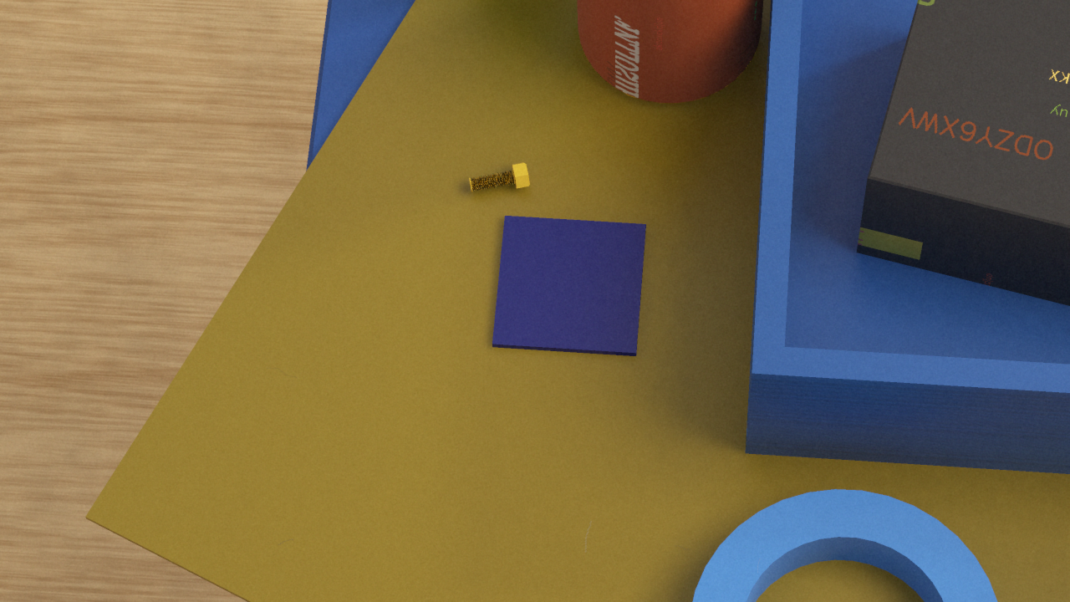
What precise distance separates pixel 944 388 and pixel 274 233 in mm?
280

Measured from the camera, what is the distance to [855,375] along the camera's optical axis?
1098 millimetres

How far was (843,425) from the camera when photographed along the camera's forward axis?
1.135 meters

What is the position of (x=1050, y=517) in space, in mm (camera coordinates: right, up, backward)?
(193, -81, -1152)

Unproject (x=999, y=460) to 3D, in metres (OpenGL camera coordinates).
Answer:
(0.174, -0.060, -1.153)

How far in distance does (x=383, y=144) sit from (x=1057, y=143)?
0.268 metres

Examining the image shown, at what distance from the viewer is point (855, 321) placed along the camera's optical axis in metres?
1.186

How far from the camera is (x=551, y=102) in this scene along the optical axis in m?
1.234

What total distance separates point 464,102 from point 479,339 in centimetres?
10.5

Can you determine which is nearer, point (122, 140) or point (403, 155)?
point (403, 155)

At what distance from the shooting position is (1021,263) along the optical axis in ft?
3.825

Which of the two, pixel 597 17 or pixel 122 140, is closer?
pixel 597 17

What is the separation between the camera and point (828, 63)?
4.051ft

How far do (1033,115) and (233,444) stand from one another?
0.327 metres

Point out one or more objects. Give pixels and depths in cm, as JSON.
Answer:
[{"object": "tile", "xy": [569, 286], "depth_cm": 119.6}]

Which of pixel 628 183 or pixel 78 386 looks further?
pixel 78 386

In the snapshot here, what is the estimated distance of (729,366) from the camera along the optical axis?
3.880 ft

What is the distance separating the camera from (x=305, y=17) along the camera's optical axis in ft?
6.444
